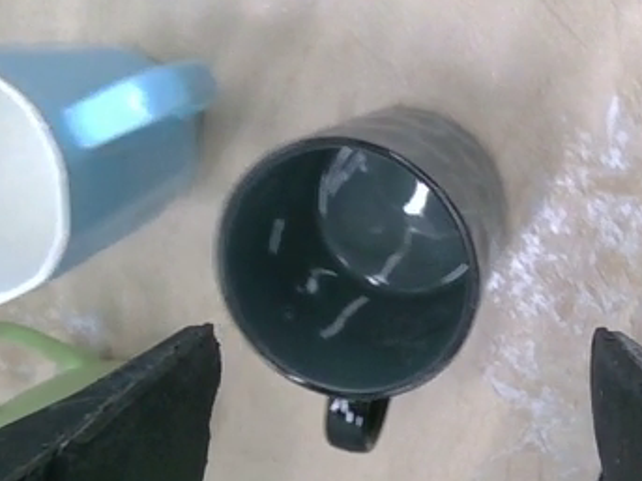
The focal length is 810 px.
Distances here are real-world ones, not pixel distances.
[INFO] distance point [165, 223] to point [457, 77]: 153 millimetres
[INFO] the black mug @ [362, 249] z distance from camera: 347 millimetres
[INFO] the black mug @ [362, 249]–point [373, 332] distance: 49 millimetres
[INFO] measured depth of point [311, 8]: 328 millimetres
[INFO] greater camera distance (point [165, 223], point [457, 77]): point [165, 223]
